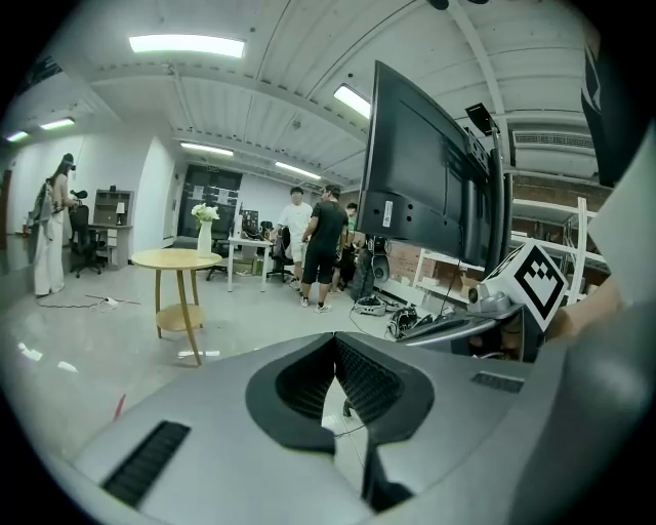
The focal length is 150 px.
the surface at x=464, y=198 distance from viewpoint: 46.1 centimeters
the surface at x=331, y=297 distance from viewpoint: 259.4 centimeters
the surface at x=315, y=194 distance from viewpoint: 519.9 centimeters
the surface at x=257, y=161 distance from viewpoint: 372.8 centimeters
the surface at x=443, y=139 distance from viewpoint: 40.8 centimeters
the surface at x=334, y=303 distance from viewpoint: 241.2 centimeters
